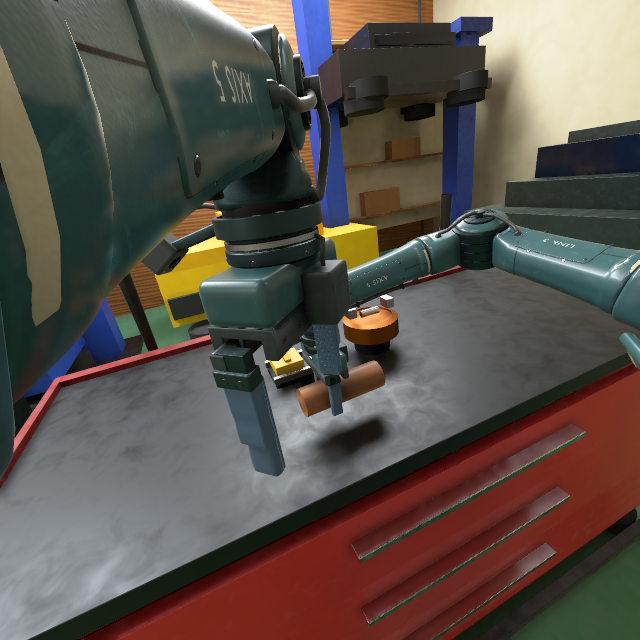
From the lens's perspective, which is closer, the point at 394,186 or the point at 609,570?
the point at 609,570

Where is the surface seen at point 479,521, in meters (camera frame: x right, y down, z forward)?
(0.350, 0.442, 0.714)

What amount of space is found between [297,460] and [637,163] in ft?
9.475

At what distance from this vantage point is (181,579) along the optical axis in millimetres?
451

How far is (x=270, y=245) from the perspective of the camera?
187mm

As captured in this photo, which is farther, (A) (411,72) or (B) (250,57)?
(A) (411,72)

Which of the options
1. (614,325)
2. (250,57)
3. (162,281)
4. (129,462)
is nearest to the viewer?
(250,57)

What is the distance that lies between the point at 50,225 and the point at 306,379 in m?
0.805

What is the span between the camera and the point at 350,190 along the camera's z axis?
435.5cm

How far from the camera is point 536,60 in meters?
3.590

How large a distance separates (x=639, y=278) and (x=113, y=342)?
3.517m

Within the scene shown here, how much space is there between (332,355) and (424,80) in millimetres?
3919

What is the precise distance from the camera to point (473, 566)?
774 millimetres

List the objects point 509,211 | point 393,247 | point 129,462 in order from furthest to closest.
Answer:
point 393,247
point 509,211
point 129,462

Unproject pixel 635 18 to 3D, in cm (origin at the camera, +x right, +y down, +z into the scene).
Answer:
(272.2, -260.2, 280.8)

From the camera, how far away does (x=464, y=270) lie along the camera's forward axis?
1.405 meters

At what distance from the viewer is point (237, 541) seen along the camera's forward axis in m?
0.467

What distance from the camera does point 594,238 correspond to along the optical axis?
6.743ft

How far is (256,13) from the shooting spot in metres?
3.853

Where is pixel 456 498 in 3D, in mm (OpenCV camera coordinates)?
(255, 333, 607)

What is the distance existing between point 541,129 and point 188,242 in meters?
4.883

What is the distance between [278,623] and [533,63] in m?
5.178
